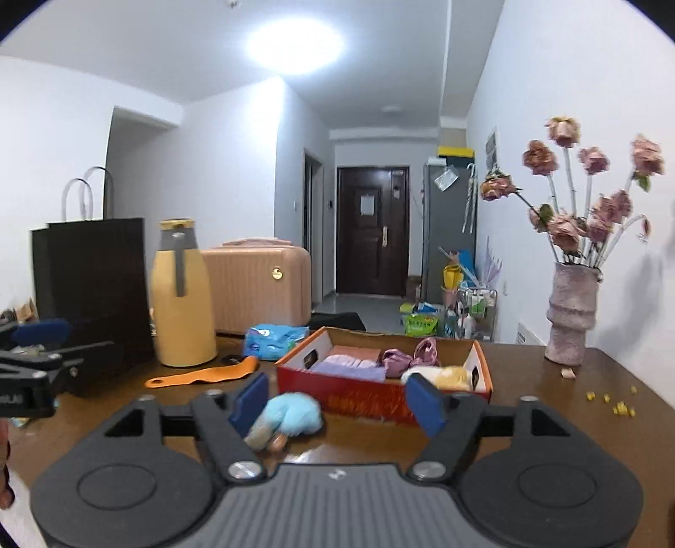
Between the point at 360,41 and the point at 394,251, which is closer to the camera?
the point at 360,41

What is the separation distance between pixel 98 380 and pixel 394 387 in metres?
0.570

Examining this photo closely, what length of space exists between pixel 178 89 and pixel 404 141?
3.346m

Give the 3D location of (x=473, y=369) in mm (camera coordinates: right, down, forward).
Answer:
(241, 119, 523)

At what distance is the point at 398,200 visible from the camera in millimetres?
4625

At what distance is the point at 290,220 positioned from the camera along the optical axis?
10.899ft

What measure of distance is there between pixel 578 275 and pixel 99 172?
3.330m

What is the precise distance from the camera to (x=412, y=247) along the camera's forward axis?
4713 mm

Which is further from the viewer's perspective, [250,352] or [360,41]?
[360,41]

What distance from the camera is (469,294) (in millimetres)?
2066

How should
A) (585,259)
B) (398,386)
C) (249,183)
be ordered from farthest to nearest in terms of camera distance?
(249,183) → (585,259) → (398,386)

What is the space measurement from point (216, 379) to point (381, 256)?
14.736 ft

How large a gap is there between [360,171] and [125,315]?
4703mm

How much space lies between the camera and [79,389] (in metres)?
0.422

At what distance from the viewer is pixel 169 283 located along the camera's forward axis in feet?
1.817

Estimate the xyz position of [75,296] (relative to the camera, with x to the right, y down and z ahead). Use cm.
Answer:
(-48.2, -1.5, 42.2)

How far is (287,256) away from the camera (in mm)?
717

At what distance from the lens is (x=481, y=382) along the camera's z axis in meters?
0.442

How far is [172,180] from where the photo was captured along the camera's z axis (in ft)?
10.041

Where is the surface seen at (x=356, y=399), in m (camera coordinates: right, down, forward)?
(0.024, 0.138, 0.440)

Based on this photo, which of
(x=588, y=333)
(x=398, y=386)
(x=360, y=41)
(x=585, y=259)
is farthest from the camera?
(x=360, y=41)

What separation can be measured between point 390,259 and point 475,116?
266.8cm

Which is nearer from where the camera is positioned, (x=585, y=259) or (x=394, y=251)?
(x=585, y=259)
